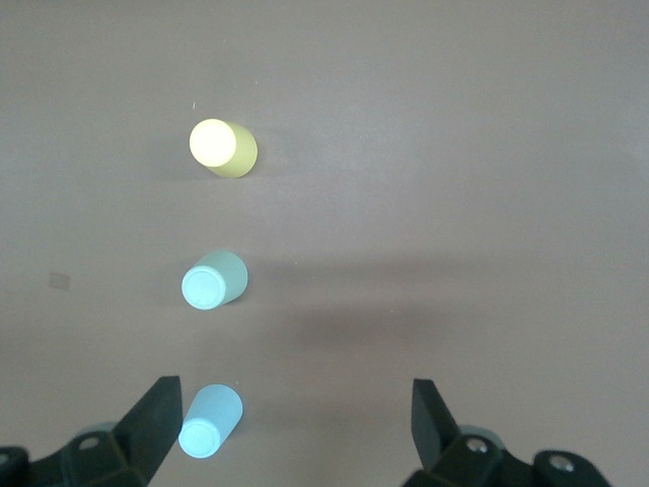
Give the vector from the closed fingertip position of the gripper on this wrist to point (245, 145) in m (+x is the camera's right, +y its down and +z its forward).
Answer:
(-0.094, -0.188, 0.342)

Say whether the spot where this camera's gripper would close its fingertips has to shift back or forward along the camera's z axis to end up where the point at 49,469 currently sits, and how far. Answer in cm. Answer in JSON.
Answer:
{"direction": "back", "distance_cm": 6.1}

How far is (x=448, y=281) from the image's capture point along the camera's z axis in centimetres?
56.2

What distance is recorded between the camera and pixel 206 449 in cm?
51.3

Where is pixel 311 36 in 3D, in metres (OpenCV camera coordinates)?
(-0.021, -0.284, 0.529)

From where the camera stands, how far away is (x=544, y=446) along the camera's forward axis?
0.59 m

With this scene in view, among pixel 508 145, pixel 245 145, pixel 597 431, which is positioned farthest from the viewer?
pixel 597 431

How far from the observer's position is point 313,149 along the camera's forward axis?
54.7 cm

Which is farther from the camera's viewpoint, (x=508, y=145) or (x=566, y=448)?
(x=566, y=448)

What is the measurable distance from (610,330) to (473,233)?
9.79 inches

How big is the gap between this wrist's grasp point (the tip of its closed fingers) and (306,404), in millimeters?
463

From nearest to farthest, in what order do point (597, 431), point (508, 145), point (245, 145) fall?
point (245, 145)
point (508, 145)
point (597, 431)

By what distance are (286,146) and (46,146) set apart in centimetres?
34.5

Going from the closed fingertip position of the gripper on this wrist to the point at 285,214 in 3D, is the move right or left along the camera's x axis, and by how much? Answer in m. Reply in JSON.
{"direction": "left", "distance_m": 0.048}

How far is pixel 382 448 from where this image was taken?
594mm

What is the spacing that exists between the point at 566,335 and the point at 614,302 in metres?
0.08

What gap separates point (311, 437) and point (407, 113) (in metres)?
0.50

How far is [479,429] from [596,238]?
32.2cm

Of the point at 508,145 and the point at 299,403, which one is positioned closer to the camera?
the point at 508,145

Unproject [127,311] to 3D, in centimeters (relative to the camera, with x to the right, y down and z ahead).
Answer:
(-29.8, 10.0, 58.2)

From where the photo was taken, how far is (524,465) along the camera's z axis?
0.10 meters

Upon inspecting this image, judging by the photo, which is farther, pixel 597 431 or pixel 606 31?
pixel 597 431

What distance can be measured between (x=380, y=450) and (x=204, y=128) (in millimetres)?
522

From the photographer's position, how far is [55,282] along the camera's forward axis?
1.901 ft

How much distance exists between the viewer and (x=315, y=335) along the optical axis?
0.58 meters

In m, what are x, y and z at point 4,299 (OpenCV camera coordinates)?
(-0.484, 0.082, 0.584)

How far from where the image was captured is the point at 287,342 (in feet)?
1.90
